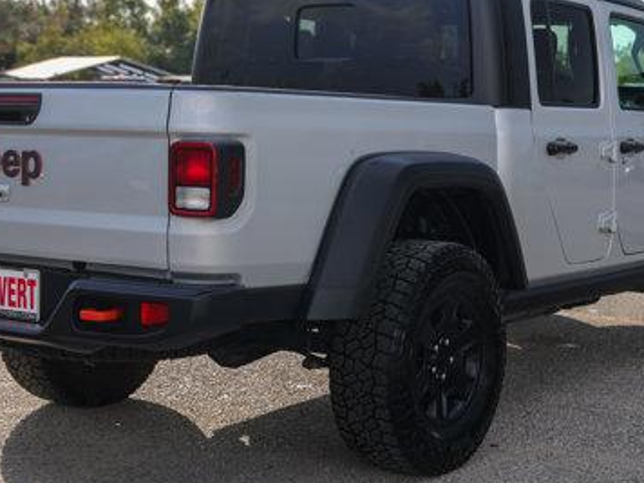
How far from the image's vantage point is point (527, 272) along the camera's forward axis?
5083mm

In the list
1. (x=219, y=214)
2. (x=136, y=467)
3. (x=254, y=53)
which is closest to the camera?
(x=219, y=214)

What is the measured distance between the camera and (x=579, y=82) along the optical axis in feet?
18.2

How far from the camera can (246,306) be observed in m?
3.86

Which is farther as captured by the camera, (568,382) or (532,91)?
(568,382)

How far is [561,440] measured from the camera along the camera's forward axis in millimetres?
4994

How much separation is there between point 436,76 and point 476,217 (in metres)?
0.65

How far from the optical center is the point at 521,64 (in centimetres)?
505

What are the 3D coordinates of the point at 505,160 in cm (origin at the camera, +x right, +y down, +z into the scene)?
(73, -33, 487)

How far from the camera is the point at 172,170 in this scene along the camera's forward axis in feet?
12.3

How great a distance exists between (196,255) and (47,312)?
2.00 feet

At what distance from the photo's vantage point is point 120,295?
12.3 ft

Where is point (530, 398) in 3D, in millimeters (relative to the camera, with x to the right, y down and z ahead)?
(971, 731, 5710)

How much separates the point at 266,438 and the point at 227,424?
265 millimetres

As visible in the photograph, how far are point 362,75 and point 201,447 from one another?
171 centimetres

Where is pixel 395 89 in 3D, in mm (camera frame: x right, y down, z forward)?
(311, -645, 5174)

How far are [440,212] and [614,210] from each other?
1.26 metres

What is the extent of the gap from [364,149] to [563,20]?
1.74 meters

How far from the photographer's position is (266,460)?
186 inches

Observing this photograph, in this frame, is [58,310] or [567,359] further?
[567,359]

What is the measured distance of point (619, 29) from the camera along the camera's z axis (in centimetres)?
600

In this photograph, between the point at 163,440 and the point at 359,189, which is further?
the point at 163,440

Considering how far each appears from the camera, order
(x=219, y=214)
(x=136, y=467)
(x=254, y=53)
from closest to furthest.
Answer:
1. (x=219, y=214)
2. (x=136, y=467)
3. (x=254, y=53)
